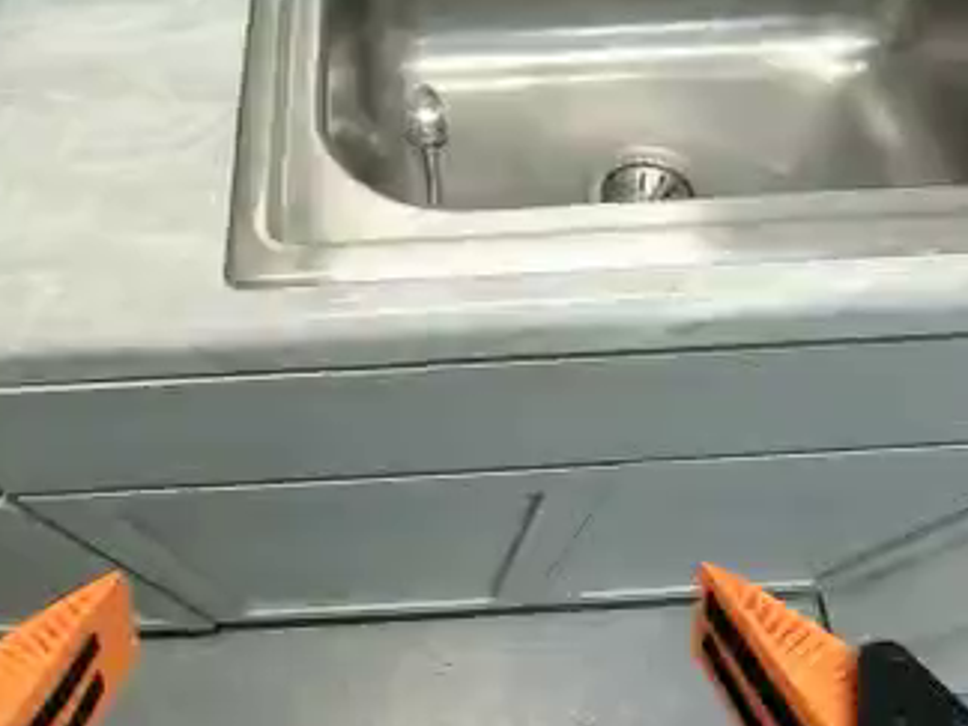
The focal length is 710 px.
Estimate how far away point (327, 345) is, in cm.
37.4
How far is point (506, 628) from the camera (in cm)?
100.3
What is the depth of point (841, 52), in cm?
61.8
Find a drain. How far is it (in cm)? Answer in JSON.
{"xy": [634, 183], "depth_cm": 58.5}
